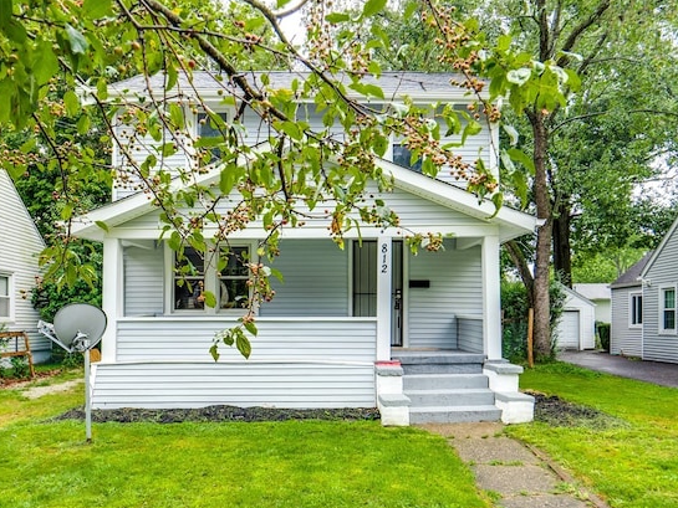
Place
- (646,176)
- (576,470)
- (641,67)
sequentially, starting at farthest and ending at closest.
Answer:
(646,176) > (641,67) > (576,470)

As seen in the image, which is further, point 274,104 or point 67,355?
point 67,355

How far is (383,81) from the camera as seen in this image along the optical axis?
409 inches

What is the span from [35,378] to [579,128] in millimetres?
16839

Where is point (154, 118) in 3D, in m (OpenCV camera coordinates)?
(-0.75, -0.55, 2.08)

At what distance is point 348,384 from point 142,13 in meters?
6.24

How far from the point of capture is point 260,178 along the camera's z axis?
1.85 m

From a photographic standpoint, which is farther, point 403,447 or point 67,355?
point 67,355

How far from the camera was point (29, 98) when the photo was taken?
125 cm

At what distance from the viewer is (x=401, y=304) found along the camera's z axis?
9485mm

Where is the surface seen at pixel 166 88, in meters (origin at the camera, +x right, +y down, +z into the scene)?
(-0.56, -0.54, 1.67)

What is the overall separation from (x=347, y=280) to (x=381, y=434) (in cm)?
364

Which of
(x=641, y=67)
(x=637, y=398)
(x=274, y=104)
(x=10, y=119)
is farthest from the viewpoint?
(x=641, y=67)

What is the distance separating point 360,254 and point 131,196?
4174 millimetres

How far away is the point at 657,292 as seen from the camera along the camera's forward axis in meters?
16.8

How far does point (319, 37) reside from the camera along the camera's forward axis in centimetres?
199

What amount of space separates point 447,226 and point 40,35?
6.95 meters

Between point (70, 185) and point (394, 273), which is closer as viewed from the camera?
point (70, 185)

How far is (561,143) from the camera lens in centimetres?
1486

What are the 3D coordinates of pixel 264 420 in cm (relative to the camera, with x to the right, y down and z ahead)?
(-99, 220, 681)

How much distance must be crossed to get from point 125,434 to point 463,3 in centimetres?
1148

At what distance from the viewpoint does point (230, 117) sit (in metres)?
9.25

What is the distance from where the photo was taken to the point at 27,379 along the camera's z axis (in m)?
11.1
